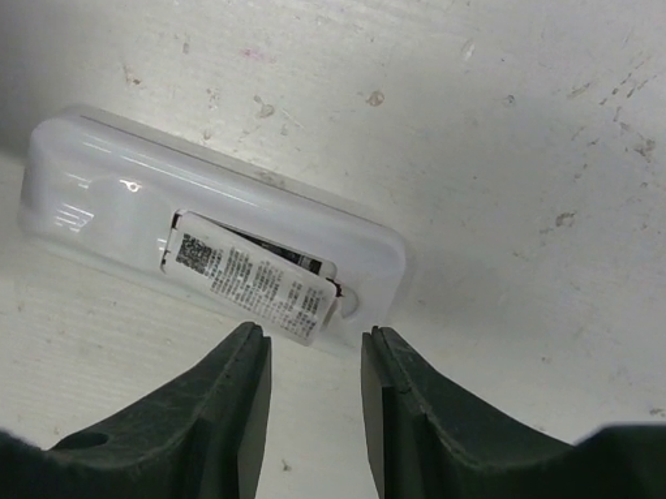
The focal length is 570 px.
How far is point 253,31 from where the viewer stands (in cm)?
18.4

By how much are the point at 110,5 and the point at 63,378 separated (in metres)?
0.15

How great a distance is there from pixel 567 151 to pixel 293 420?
146 mm

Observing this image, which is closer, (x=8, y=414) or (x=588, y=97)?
(x=588, y=97)

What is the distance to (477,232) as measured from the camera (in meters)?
0.20

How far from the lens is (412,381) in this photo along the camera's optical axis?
100mm

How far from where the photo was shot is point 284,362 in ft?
0.73

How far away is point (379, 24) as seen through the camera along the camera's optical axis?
0.18 m

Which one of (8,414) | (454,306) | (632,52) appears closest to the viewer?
(632,52)

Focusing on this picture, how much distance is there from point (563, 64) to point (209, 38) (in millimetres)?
114

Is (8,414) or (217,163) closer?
(217,163)

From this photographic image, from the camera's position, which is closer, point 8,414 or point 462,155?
point 462,155

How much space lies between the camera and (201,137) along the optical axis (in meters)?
0.20

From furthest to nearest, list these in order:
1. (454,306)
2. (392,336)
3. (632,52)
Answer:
(454,306)
(632,52)
(392,336)

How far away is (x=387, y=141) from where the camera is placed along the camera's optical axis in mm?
193

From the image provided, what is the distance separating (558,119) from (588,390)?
106 mm

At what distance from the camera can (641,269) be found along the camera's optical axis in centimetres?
20.1

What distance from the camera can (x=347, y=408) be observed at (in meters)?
0.23

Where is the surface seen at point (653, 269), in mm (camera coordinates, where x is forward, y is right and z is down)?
(201, 114, 7)

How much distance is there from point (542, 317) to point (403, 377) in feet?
0.41

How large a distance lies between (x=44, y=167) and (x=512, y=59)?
0.15 meters

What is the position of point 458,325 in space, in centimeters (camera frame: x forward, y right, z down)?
(21.3, 4.7, 2.8)

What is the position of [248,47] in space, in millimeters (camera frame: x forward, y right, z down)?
(186, -28, -66)
